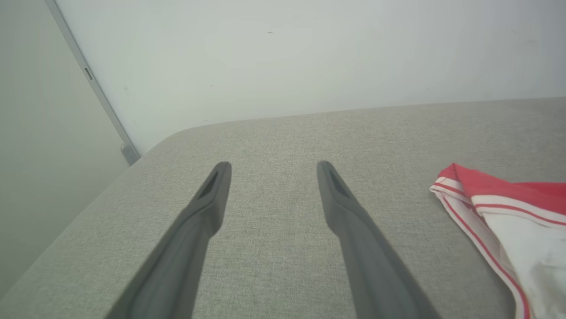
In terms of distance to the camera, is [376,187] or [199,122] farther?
[199,122]

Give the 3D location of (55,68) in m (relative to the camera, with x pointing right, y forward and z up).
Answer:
(-0.651, 0.581, 0.261)

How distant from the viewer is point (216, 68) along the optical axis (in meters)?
0.643

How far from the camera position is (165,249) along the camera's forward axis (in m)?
0.065

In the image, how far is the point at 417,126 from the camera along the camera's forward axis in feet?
1.150

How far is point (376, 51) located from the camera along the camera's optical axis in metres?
0.560

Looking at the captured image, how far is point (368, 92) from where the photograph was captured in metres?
0.625

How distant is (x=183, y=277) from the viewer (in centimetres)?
6.3

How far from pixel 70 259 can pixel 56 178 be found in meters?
0.522

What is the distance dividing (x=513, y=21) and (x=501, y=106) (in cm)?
31.4

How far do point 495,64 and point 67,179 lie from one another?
124.5 cm

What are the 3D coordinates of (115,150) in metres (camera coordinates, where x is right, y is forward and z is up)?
(-0.622, 0.795, 0.033)

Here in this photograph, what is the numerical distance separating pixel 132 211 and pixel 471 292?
37.9 cm

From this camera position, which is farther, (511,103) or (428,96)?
(428,96)

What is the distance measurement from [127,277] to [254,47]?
1.890 ft

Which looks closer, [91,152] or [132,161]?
[91,152]

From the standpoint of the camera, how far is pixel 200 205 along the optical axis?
0.262ft

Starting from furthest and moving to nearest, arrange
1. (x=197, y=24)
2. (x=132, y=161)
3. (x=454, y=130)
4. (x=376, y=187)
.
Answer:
1. (x=132, y=161)
2. (x=197, y=24)
3. (x=454, y=130)
4. (x=376, y=187)

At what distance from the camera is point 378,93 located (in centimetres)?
62.4

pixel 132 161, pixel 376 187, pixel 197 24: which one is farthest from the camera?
pixel 132 161

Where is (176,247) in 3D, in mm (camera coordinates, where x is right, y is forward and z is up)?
(-32, 67, -27)

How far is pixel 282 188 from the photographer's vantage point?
0.920 feet

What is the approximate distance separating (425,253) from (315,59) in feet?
1.767
